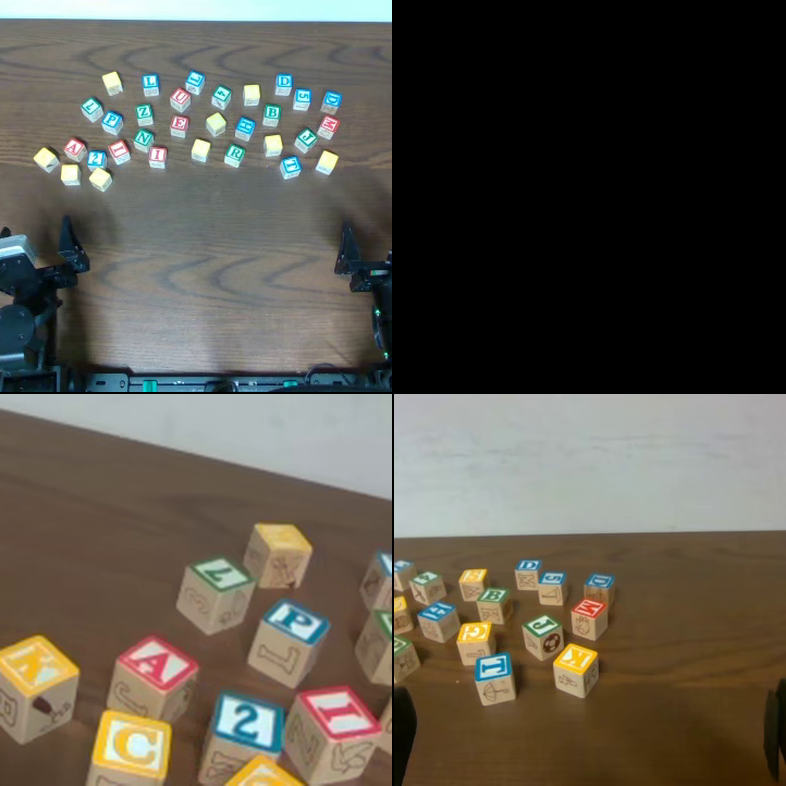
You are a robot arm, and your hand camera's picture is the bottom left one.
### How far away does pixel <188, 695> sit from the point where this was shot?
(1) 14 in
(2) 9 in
(1)

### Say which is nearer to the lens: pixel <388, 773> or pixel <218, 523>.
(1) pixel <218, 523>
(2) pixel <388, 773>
(2)

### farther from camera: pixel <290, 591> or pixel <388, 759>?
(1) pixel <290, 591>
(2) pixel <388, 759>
(1)

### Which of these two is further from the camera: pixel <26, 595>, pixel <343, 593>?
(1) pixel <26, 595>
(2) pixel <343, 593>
(2)

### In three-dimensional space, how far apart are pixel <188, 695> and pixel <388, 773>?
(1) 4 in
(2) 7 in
(1)

